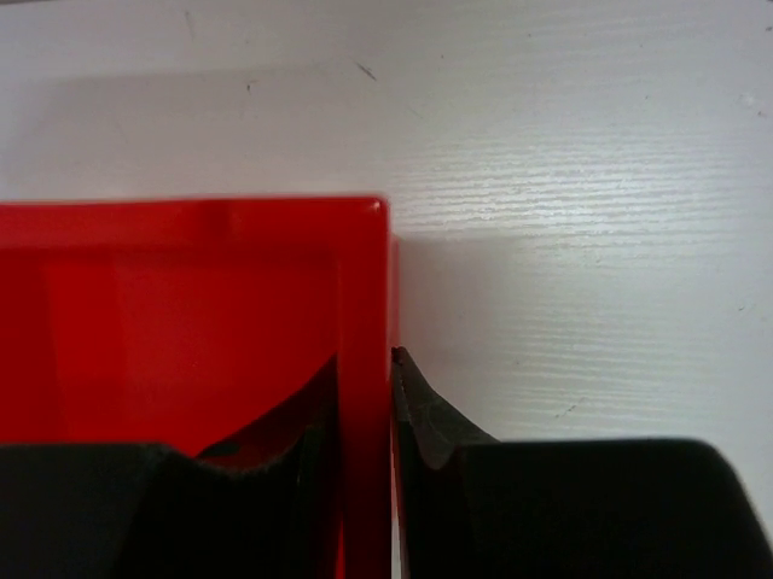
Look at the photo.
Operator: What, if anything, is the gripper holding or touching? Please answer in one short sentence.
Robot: The gripper is holding the side wall of a red bin between its fingers.
Operator: Along the gripper's pointing direction, would the red bin at (181, 314) lie beyond a 0.05 m advance? Format: JSON
Robot: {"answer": false}
Operator: Figure out whether the red bin at (181, 314) lies left or right of the hand. Format: JSON
Robot: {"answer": "left"}
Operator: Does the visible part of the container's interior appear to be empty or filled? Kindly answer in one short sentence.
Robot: The visible part of the container's interior appears to be empty.
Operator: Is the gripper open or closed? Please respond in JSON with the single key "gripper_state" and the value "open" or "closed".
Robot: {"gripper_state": "closed"}
